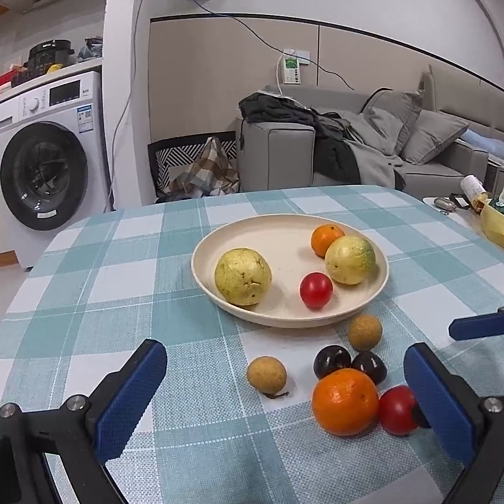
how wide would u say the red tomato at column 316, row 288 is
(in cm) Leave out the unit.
2.9

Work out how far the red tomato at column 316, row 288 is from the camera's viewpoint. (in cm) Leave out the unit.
23.6

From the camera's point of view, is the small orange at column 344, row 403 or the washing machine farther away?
washing machine

